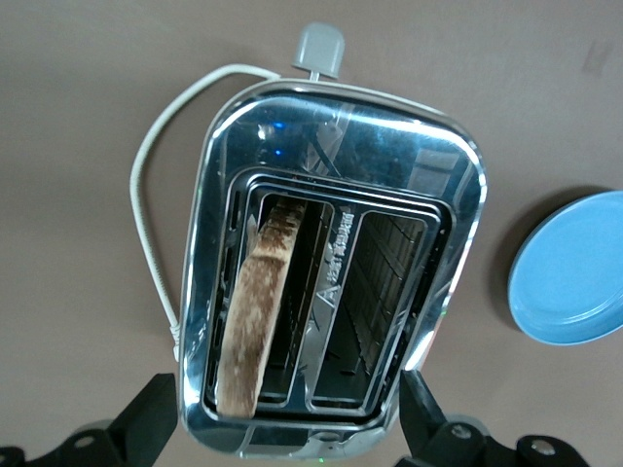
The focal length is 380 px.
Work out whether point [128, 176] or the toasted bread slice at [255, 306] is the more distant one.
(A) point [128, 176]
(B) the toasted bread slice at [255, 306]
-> A
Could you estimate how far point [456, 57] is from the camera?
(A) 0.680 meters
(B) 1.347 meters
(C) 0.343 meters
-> C
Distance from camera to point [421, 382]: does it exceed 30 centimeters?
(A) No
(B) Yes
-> A
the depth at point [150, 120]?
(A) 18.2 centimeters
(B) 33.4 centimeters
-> B
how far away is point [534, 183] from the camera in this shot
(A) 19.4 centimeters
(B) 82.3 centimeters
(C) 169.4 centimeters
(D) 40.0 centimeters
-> D
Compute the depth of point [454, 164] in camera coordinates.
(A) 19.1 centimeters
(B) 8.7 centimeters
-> A
